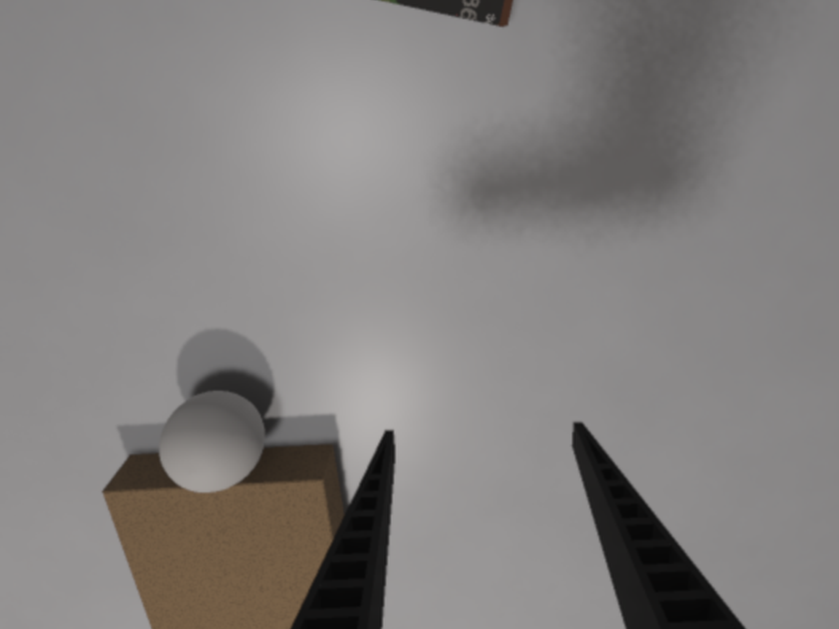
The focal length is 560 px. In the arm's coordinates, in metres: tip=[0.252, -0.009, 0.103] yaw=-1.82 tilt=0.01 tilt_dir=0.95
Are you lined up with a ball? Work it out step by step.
Ball: pixel (212, 442)
Where the gripper would land: (464, 247)
Gap right in the picture: about -0.140 m
Gap up in the picture: about -0.089 m
Picture right, in the arm's axes = (cos(yaw), sin(yaw)) = (cos(-1.82), sin(-1.82)) = (-0.247, -0.969)
Picture up, in the arm's axes = (-sin(yaw), cos(yaw)) = (0.969, -0.247)
Move = gap right * picture right + gap up * picture up = -0.140 * (-0.247, -0.969) + (-0.089) * (0.969, -0.247) = (-0.052, 0.158) m
Goal = tip + move = (0.252, -0.009) + (-0.052, 0.158) = (0.200, 0.149) m
Distance to move = sqrt((-0.052)^2 + 0.158^2) = 0.166 m
Lined up (within 0.02 m)? 0.166 >= 0.02, so no
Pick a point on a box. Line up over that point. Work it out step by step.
Box: pixel (226, 544)
Where the gripper would land: (464, 247)
Gap right in the picture: about -0.154 m
Gap up in the picture: about -0.181 m
Picture right, in the arm's axes = (cos(yaw), sin(yaw)) = (cos(-1.82), sin(-1.82)) = (-0.247, -0.969)
Picture up, in the arm's axes = (-sin(yaw), cos(yaw)) = (0.969, -0.247)
Move = gap right * picture right + gap up * picture up = -0.154 * (-0.247, -0.969) + (-0.181) * (0.969, -0.247) = (-0.137, 0.194) m
Goal = tip + move = (0.252, -0.009) + (-0.137, 0.194) = (0.115, 0.185) m
Distance to move = sqrt((-0.137)^2 + 0.194^2) = 0.237 m
Lined up before the move (within 0.02 m)? 0.237 >= 0.02, so no
